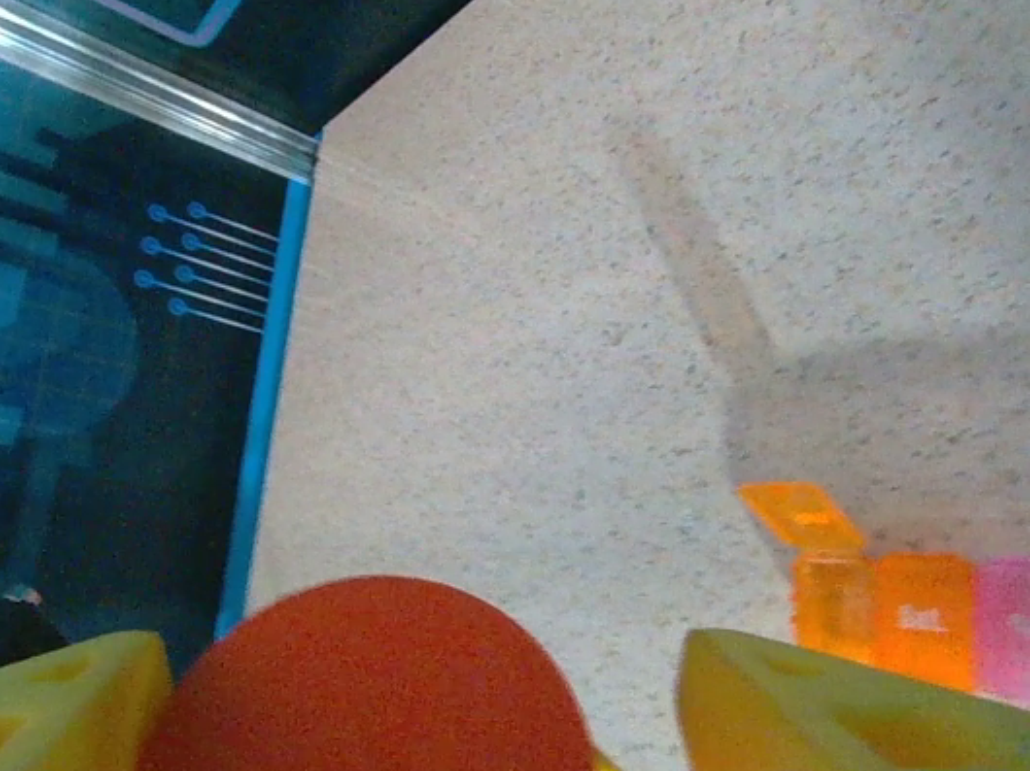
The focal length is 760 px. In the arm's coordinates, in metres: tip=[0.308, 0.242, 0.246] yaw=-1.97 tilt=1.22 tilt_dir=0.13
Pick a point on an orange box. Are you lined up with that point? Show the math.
Orange box: pixel (924, 593)
Where the gripper would land, going straight down: (422, 670)
Gap right in the image ≈ -0.020 m (measured in the arm's xy plane; from this camera angle, the point appears right of the landing spot)
Gap up in the image ≈ 0.039 m
Image right, in the arm's axes = (cos(yaw), sin(yaw)) = (cos(-1.97), sin(-1.97)) = (-0.389, -0.921)
Image up, in the arm's axes = (-sin(yaw), cos(yaw)) = (0.921, -0.389)
Move = gap right * image right + gap up * image up = -0.020 * (-0.389, -0.921) + 0.039 * (0.921, -0.389) = (0.044, 0.003) m
New position = tip + move = (0.308, 0.242) + (0.044, 0.003) = (0.352, 0.245) m
Distance to move = sqrt(0.044^2 + 0.003^2) = 0.044 m
Lined up (within 0.02 m)? 0.044 >= 0.02, so no
